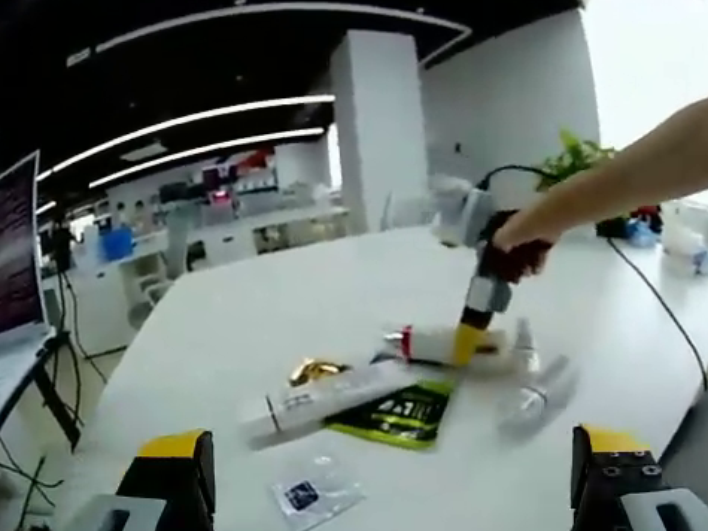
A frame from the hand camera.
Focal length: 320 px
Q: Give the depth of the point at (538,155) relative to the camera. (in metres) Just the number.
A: 2.246
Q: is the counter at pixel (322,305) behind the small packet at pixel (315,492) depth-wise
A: yep
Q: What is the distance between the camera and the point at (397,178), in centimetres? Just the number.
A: 288.7
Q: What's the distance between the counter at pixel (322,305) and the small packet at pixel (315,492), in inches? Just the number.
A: 16.0
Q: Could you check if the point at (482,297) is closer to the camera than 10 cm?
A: nope
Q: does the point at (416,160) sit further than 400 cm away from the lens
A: nope
